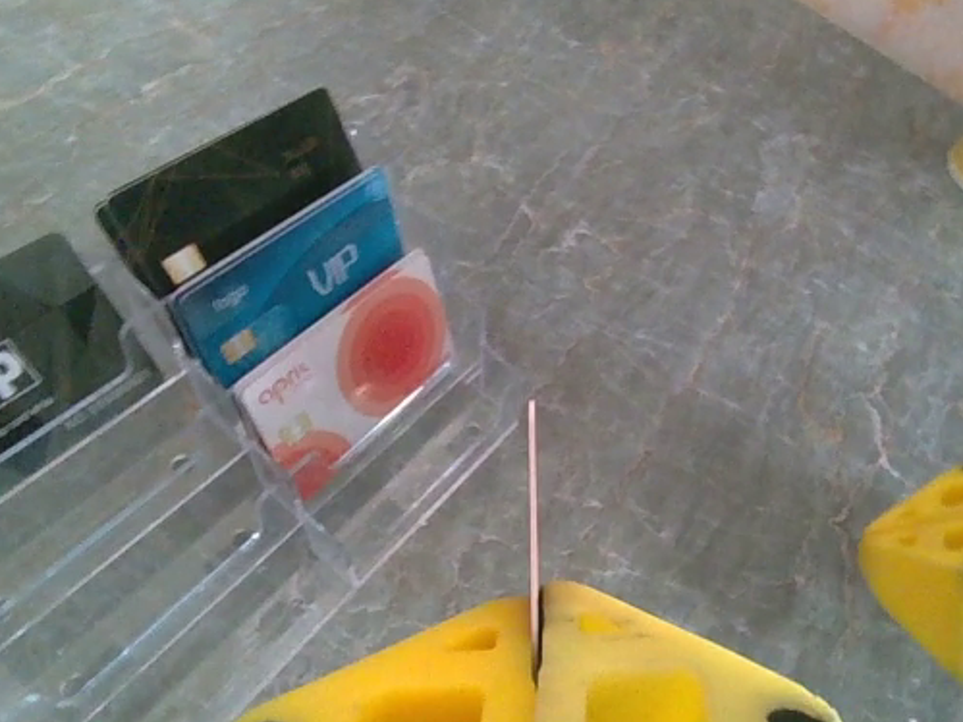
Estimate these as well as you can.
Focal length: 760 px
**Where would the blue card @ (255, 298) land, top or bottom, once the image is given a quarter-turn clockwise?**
top

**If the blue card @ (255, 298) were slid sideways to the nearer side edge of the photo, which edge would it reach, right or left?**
left

